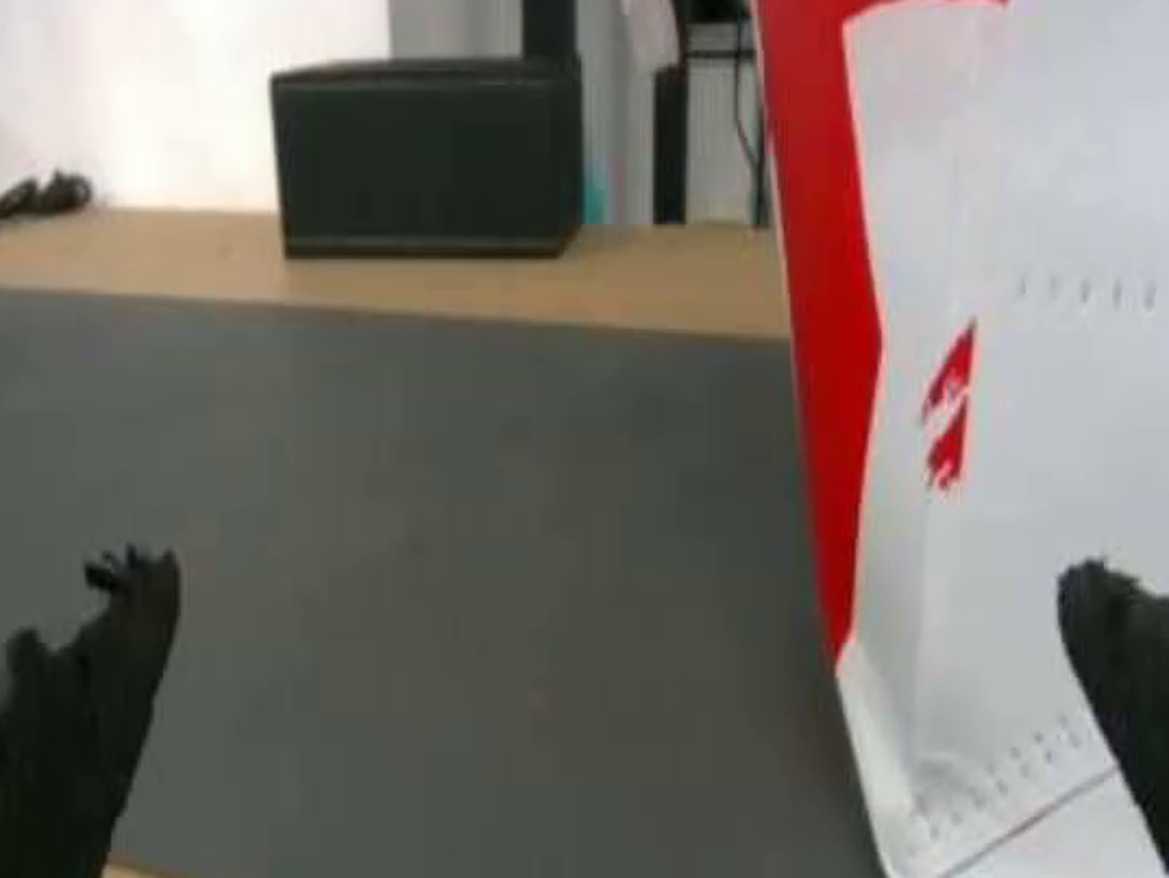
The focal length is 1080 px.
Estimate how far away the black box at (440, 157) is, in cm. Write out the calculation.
Actual span ≈ 21.3 cm
Edge pixels: (276, 161), (581, 155)
Span in the image = √((581 − 276)² + (161 − 155)²) = 305 px
Depth = focal length × actual span / span in the image = 1080 × 21.3 / 305 = 75.4 cm
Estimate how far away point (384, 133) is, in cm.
73.3
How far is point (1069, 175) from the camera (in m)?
0.19
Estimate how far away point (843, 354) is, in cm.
23.2
